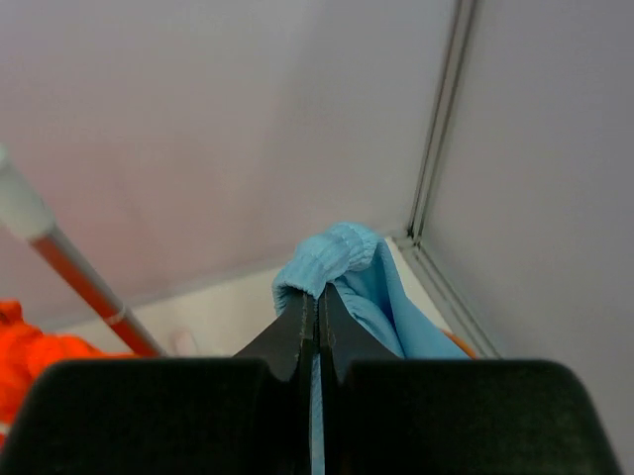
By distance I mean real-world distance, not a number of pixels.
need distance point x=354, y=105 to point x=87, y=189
Best guess: 16.7 inches.

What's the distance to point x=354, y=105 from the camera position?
Roughly 24.5 inches from the viewpoint.

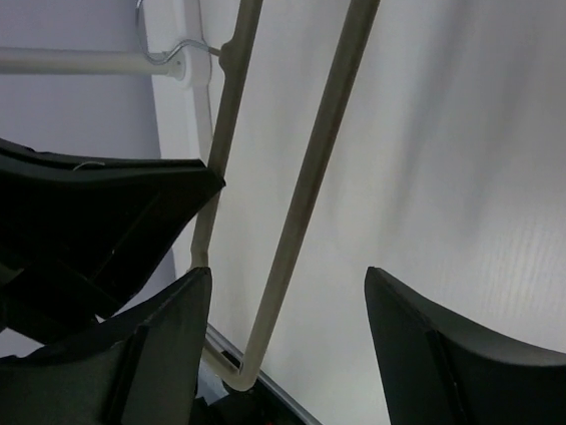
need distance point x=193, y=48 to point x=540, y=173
Best guess: 15.0 inches.

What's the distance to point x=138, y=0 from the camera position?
Roughly 23.0 inches from the viewpoint.

